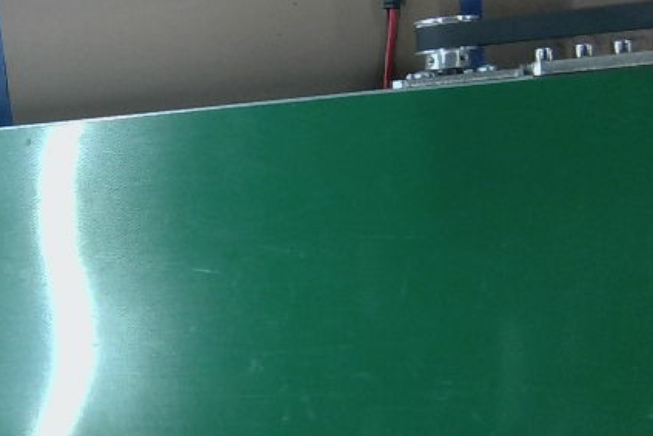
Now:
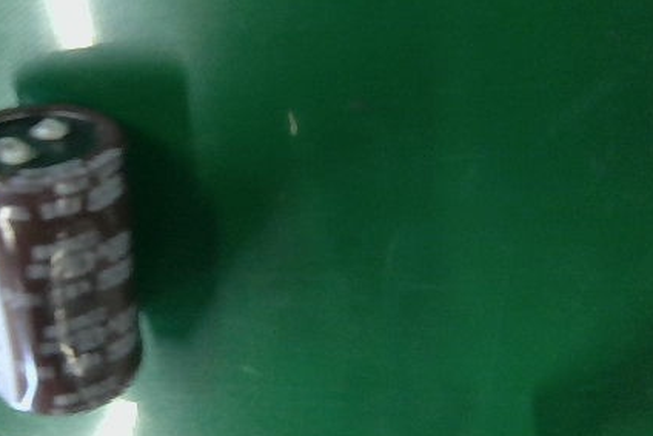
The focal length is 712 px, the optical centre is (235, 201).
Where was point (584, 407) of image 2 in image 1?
[424, 393]
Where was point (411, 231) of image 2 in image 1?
[335, 300]
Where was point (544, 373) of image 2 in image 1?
[402, 374]
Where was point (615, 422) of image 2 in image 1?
[439, 401]
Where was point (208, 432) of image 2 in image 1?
[239, 423]
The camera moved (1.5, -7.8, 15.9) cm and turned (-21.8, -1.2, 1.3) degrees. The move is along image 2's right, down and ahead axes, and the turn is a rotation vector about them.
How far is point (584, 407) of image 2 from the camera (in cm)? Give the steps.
Same point in image 1: (424, 393)
Lens distortion: small
With the camera's turn undone = (424, 393) rotated by (21.8, 1.2, -1.3) degrees = (436, 113)
Shift in y = 113 − 407 = -294 px
Pixels from centre = 113 − 201 = -88 px
Depth = (focal length × move down − pixels from centre × move ahead) / shift = (712 × (-7.8) − (-88) × 15.9) / (-294) = (-5553.6 − (-1399.2)) / (-294) = -4154.4 / (-294) = 14.1 cm
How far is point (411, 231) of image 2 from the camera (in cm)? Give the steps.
Same point in image 1: (335, 300)
Lens distortion: small
With the camera's turn undone = (335, 300) rotated by (21.8, 1.2, -1.3) degrees = (352, 22)
Shift in y = 22 − 231 = -209 px
Pixels from centre = 22 − 201 = -179 px
Depth = (focal length × move down − pixels from centre × move ahead) / shift = (712 × (-7.8) − (-179) × 15.9) / (-209) = (-5553.6 − (-2846.1)) / (-209) = -2707.5 / (-209) = 13.0 cm
